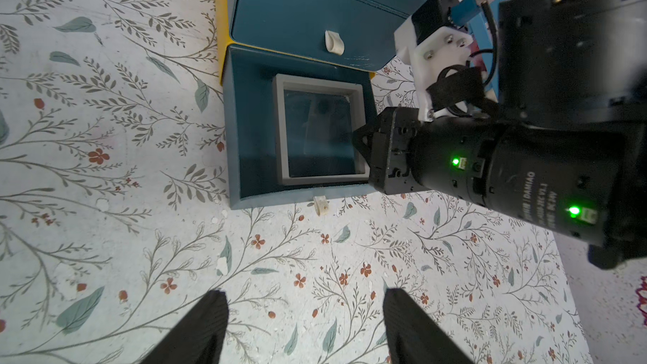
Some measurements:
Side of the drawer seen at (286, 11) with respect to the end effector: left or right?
Left

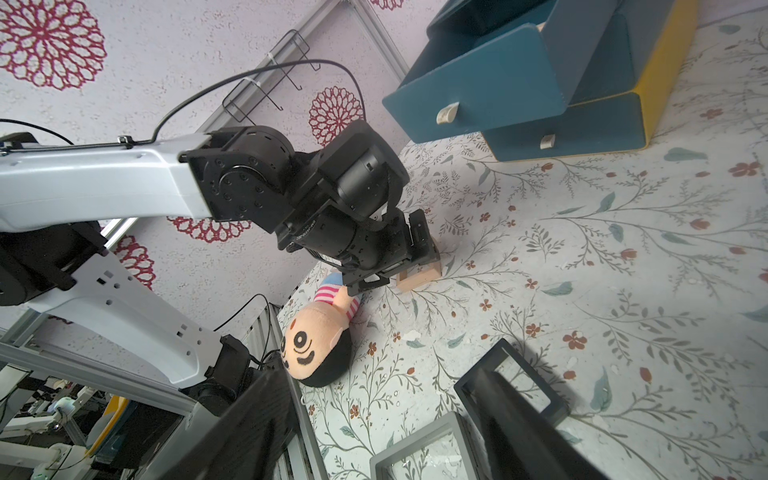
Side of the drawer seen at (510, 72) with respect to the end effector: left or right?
Right

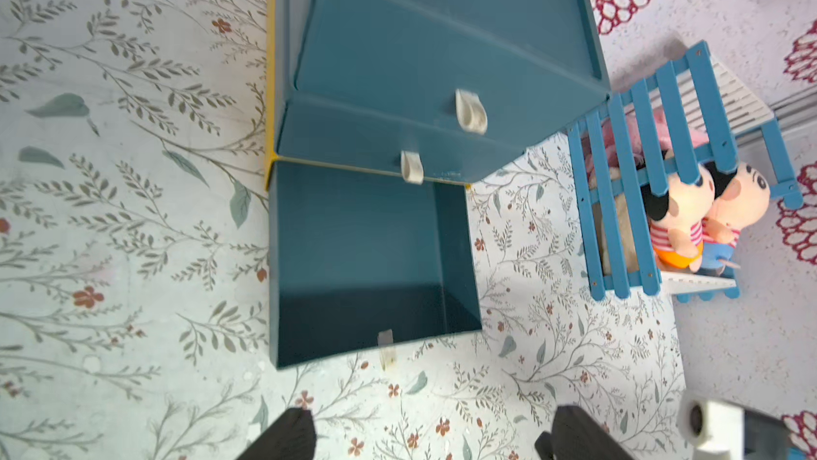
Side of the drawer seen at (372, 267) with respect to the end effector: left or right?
Left

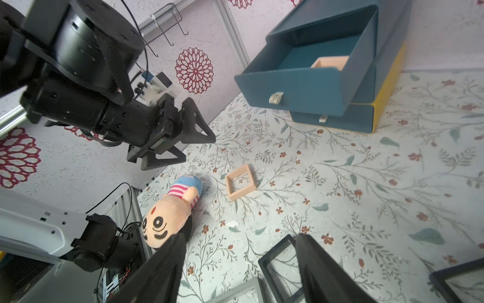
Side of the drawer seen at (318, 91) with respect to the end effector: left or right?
Right

